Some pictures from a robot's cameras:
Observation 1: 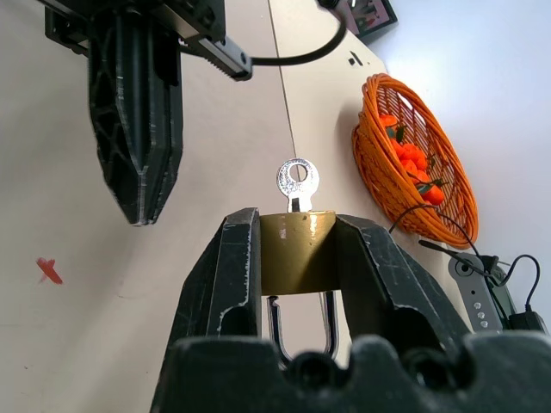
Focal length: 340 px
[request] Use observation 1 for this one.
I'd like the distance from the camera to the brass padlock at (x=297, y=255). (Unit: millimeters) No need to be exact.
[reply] Approximately 93 mm.
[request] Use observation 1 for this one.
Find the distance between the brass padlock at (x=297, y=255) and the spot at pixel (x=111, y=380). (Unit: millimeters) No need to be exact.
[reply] roughly 143 mm
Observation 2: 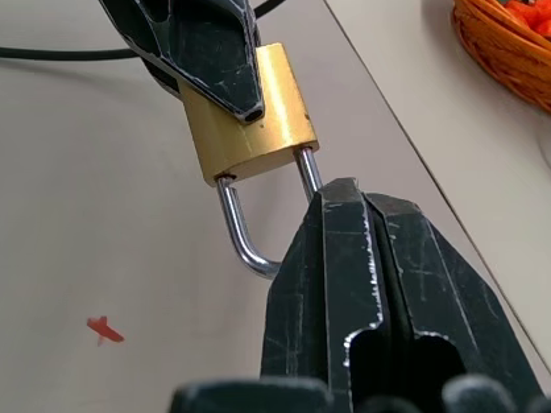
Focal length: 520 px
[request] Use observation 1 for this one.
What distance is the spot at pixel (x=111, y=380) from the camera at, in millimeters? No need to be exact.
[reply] That's 173 mm.
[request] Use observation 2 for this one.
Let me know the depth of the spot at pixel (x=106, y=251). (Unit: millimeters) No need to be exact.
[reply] 241 mm, roughly.
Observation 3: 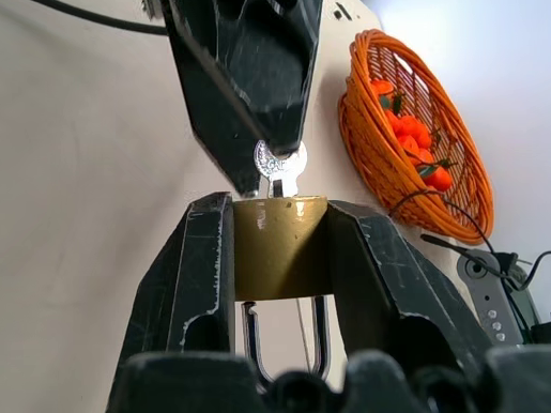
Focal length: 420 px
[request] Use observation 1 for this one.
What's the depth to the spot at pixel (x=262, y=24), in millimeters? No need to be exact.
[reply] About 441 mm.
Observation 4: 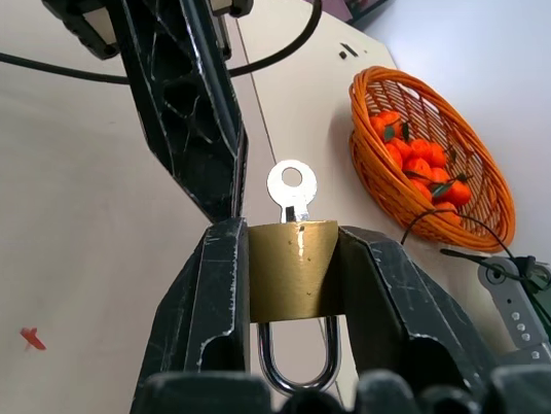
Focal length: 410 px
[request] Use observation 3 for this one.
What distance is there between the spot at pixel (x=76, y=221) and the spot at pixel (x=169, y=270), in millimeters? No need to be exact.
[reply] Looks like 168 mm.
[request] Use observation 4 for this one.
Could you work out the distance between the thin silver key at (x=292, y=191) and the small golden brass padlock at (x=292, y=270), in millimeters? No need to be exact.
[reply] About 25 mm.
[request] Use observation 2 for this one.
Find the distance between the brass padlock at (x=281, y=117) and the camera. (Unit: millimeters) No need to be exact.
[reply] Close to 112 mm.
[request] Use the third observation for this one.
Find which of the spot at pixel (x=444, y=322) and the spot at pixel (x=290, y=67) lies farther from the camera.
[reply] Farther: the spot at pixel (x=290, y=67)
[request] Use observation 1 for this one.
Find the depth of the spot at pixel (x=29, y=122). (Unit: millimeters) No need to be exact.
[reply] I'd say 193 mm.
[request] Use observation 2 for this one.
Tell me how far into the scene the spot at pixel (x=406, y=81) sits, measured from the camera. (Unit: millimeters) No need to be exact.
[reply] Its depth is about 395 mm.
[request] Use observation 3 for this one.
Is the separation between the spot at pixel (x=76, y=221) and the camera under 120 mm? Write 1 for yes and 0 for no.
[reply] 0
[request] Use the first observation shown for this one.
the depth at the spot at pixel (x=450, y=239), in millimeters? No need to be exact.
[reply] Its depth is about 416 mm.
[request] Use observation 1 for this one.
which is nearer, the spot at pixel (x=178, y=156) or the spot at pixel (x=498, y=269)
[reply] The nearer one is the spot at pixel (x=178, y=156).
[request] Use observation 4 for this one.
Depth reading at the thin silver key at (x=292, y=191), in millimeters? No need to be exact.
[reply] It's about 107 mm away.
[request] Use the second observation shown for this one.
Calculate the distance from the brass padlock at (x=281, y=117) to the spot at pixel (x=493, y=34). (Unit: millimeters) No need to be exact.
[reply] Estimated: 347 mm.
